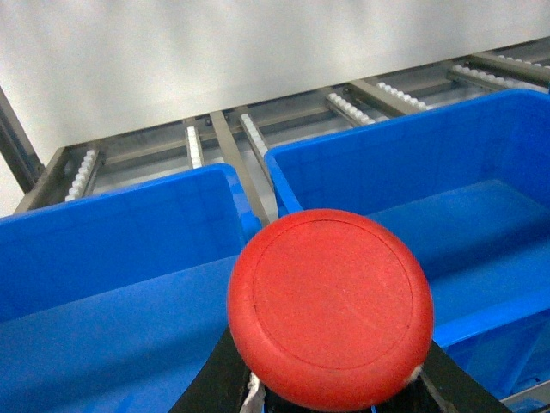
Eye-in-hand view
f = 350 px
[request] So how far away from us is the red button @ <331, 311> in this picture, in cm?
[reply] around 6.1 centimetres
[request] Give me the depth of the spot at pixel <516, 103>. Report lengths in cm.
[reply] around 52.8 centimetres
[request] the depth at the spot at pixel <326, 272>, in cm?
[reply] around 6.4 centimetres
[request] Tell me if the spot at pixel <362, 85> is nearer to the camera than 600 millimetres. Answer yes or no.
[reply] no
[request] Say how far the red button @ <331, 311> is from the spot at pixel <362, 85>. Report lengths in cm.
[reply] around 110.0 centimetres
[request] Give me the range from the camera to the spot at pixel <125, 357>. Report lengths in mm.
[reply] around 432 millimetres
